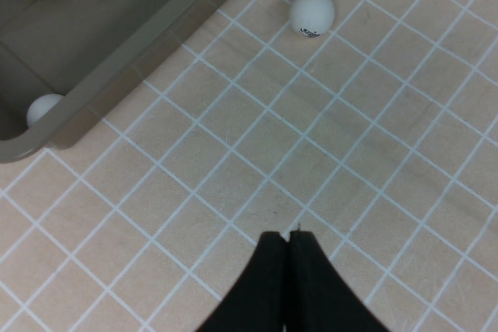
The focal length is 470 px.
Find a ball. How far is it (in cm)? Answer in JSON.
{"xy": [312, 7], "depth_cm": 38.6}
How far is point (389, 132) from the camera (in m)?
0.39
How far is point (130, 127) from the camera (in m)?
0.39
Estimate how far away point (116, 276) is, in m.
0.35
